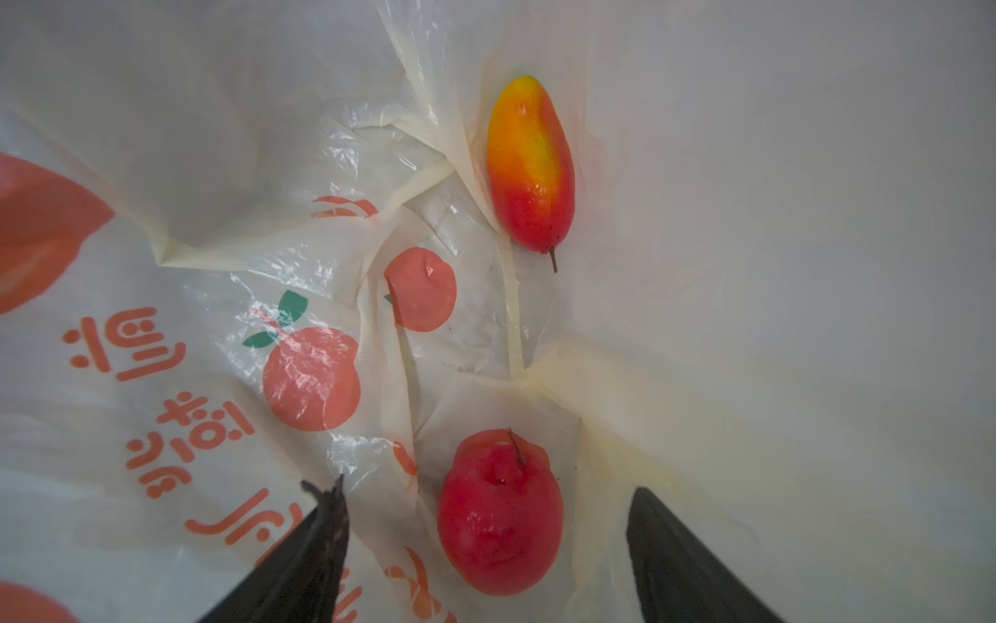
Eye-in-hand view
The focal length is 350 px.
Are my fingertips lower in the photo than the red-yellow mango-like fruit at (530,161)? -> yes
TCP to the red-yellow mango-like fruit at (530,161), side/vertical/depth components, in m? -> 0.020 m right / 0.071 m up / 0.136 m forward
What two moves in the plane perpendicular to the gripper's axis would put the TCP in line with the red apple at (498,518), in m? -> 0.003 m right / 0.067 m down
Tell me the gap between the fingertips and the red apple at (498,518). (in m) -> 0.080 m
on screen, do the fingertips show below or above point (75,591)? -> above
